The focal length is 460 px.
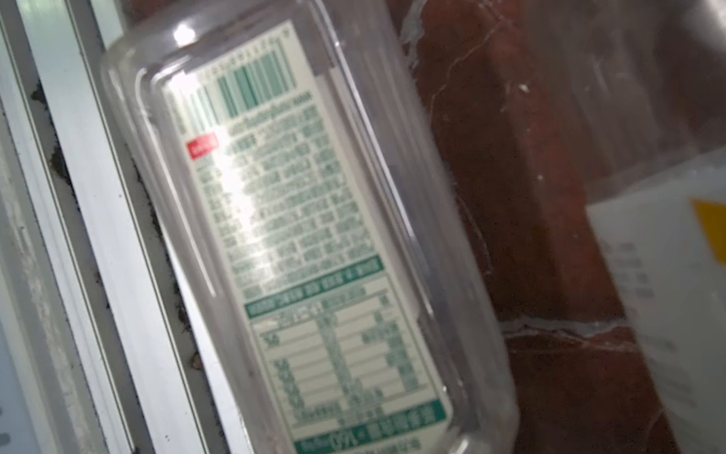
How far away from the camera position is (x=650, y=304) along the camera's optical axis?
0.299ft

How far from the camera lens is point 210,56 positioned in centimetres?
9.4

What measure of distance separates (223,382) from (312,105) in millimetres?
104

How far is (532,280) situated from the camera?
136mm

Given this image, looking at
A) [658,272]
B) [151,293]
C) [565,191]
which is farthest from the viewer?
[151,293]

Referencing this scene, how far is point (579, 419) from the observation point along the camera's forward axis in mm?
137

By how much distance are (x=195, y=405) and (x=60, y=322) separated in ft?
0.198

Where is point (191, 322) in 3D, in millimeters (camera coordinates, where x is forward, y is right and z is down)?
(155, -61, 31)

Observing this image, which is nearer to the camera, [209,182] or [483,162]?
[209,182]

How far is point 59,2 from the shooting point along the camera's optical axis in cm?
15.3

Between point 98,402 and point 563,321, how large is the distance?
16.1 cm

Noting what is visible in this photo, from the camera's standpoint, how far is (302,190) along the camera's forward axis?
0.307ft

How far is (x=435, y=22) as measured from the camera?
135 mm

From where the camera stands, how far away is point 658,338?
3.64 inches

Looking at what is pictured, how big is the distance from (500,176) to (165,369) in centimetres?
12.7

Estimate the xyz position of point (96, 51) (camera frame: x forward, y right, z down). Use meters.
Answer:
(0.153, -0.095, -0.058)

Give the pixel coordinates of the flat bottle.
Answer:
(300, 250)

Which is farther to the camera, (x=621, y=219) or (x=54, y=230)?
(x=54, y=230)
